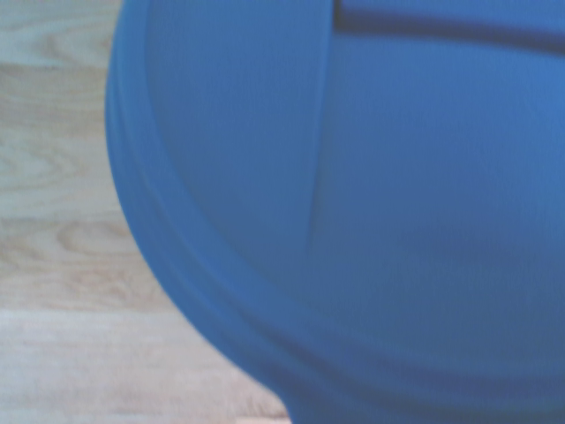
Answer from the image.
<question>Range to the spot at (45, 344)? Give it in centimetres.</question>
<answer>Somewhere near 30 cm.</answer>
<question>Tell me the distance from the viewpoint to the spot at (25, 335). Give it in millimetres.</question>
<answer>I'd say 297 mm.</answer>
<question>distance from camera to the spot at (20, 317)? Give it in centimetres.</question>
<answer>30 cm.</answer>
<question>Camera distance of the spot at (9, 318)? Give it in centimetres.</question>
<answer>It's roughly 30 cm from the lens.</answer>
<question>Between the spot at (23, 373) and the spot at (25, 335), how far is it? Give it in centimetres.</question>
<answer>Estimated: 2 cm.</answer>
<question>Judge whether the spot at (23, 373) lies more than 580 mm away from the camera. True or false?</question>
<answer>False</answer>
